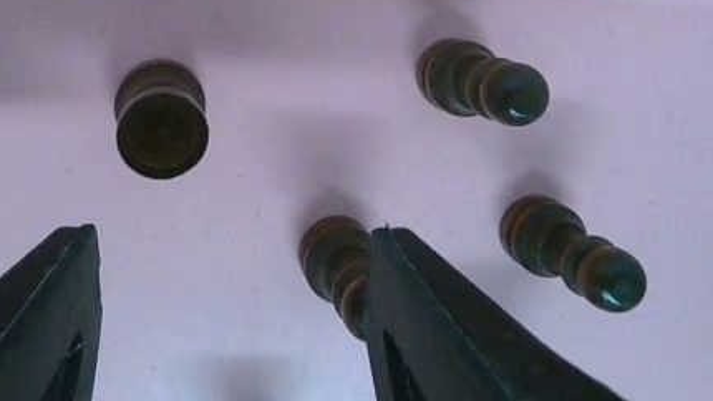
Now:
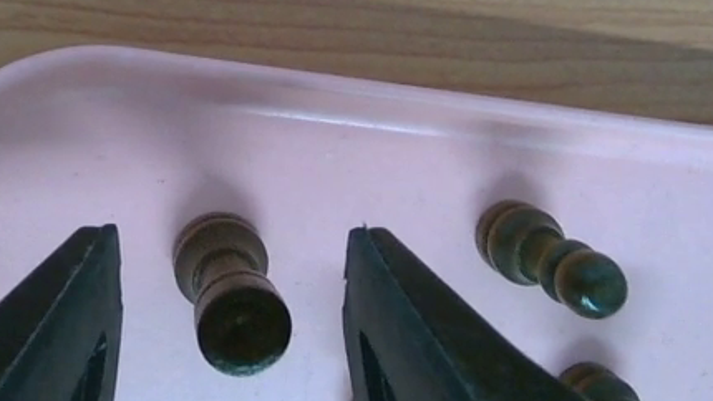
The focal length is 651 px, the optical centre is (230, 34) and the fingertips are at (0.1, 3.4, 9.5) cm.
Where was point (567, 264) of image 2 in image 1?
[491, 75]
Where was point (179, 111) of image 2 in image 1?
out of view
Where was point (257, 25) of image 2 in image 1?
out of view
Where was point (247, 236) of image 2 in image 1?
[185, 76]
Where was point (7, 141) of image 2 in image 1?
out of view
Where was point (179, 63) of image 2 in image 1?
out of view
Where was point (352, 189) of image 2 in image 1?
[289, 36]
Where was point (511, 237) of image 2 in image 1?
[444, 67]
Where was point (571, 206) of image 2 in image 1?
[510, 40]
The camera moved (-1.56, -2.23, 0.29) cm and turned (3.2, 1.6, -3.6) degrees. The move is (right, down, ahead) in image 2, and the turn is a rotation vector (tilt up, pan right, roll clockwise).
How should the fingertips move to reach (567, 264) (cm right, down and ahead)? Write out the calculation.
In image 1: (491, 75)
Lens distortion: small
Corrected for the turn = (491, 75) rotated by (-3.2, -1.6, 3.6) degrees = (467, 127)
Shift in y = 127 - 264 = -137 px
Pixels from centre = 127 - 34 = 93 px
Depth = (focal length * move down - pixels from centre * move ahead) / shift = (651 * (-2.23) - 93 * 0.29) / (-137) = (-1451.73 - 26.97) / (-137) = -1478.7 / (-137) = 10.8 cm
Right of the camera = (x - centre x) * depth / focal length = (567 - 230) * 10.8 / 651 = 5.6 cm
Down from the camera = (y - centre y) * depth / focal length = (264 - 34) * 10.8 / 651 = 3.8 cm
From the fingertips = (right, down, depth) - fingertips = (5.6, 3.8, 10.8) - (0.1, 3.4, 9.5) = (5.5, 0.4, 1.3) cm
Between the fingers? no
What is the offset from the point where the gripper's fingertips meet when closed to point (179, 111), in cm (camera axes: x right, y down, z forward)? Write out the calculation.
In image 1: out of view, so can't triangulate
Depth by eye ~ 11.8 cm
Right of the camera = (x - centre x) * depth / focal length = (179 - 230) * 11.8 / 651 = -0.9 cm
Down from the camera = (y - centre y) * depth / focal length = (111 - 34) * 11.8 / 651 = 1.4 cm
From the fingertips = (right, down, depth) - fingertips = (-0.9, 1.4, 11.8) - (0.1, 3.4, 9.5) = (-1.0, -2.0, 2.3) cm
Between the fingers? no
